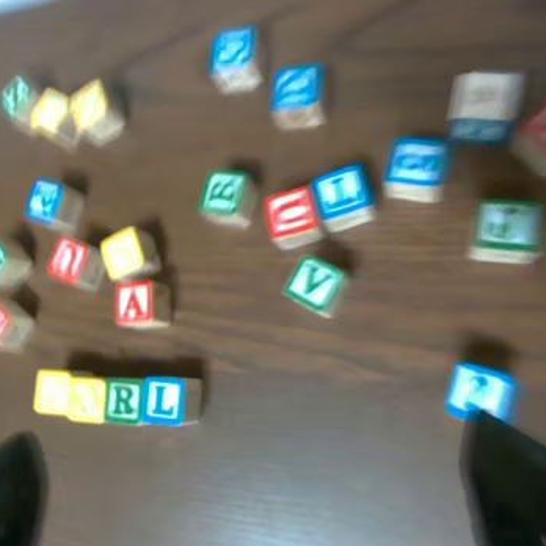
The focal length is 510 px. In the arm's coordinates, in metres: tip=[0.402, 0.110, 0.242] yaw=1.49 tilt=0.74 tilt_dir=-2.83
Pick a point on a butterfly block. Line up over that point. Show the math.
Butterfly block: at (297, 93)
Where the gripper would land: (370, 426)
Gap right in the picture ≈ -0.032 m
Gap up in the picture ≈ 0.220 m
Picture right, in the arm's axes = (cos(yaw), sin(yaw)) = (cos(1.49), sin(1.49)) = (0.081, 0.997)
Picture up, in the arm's axes = (-sin(yaw), cos(yaw)) = (-0.997, 0.081)
Move = gap right × picture right + gap up × picture up = -0.032 × (0.081, 0.997) + 0.220 × (-0.997, 0.081) = (-0.222, -0.014) m
New position = tip + move = (0.402, 0.110) + (-0.222, -0.014) = (0.180, 0.096) m
Length of the move = √((-0.222)² + (-0.014)²) = 0.222 m
Lined up before moving (within 0.02 m)? 0.222 ≥ 0.02, so no
